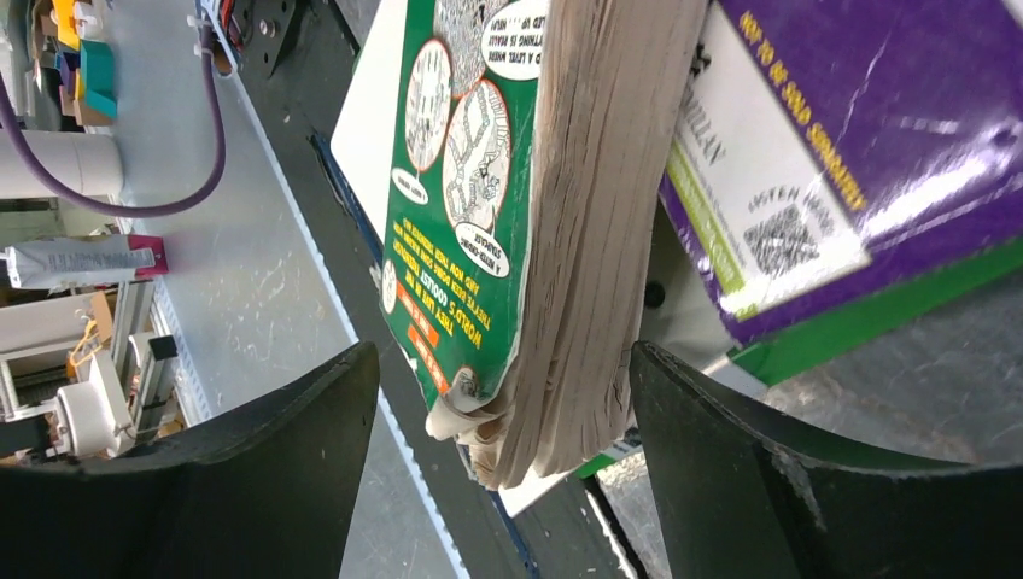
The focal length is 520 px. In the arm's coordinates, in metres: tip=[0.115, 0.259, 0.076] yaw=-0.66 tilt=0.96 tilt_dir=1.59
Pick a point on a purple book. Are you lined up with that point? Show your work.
Purple book: at (843, 181)
Spot straight below the gripper: (503, 349)
Gap right in the picture ≈ 0.076 m
Gap up in the picture ≈ 0.047 m
Picture right, in the arm's axes = (cos(yaw), sin(yaw)) = (cos(-0.66), sin(-0.66)) = (0.790, -0.613)
Picture up, in the arm's axes = (-sin(yaw), cos(yaw)) = (0.613, 0.790)
Move = gap right · picture right + gap up · picture up = 0.076 · (0.790, -0.613) + 0.047 · (0.613, 0.790) = (0.089, -0.009) m
Target = tip + move = (0.115, 0.259) + (0.089, -0.009) = (0.204, 0.250) m
Length of the move = √(0.089² + (-0.009)²) = 0.089 m
Lined up (within 0.02 m)? 0.089 ≥ 0.02, so no
